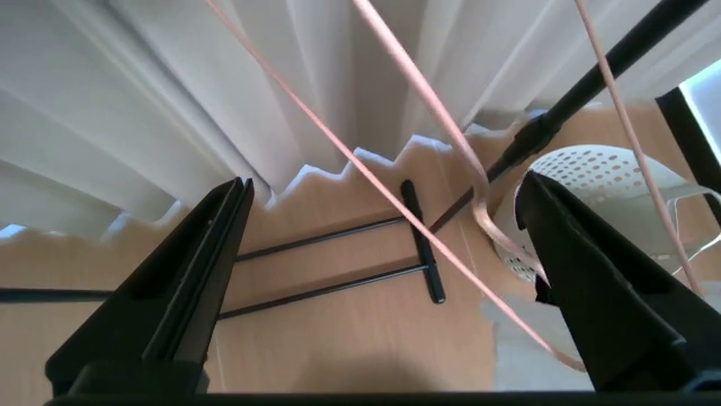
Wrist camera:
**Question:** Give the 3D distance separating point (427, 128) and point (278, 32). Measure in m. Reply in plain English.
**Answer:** Roughly 0.690 m in a straight line.

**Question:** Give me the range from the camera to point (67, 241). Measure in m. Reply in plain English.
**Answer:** Maybe 1.172 m.

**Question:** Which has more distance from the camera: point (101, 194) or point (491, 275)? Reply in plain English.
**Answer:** Probably point (491, 275).

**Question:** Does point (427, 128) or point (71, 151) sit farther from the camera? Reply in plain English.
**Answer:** It's point (427, 128).

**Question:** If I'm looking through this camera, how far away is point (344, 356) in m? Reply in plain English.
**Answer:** 1.073 m or so.

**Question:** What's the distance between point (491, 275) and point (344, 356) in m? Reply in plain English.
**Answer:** Straight line: 0.506 m.

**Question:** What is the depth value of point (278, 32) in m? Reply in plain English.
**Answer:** Point (278, 32) sits about 0.548 m away.

